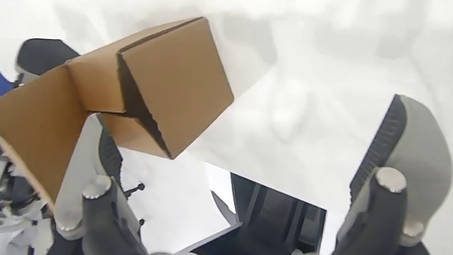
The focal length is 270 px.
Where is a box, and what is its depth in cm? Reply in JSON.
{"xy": [160, 86], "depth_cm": 17.5}
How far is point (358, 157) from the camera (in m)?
0.20
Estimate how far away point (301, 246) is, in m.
0.83
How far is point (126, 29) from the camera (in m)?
0.27
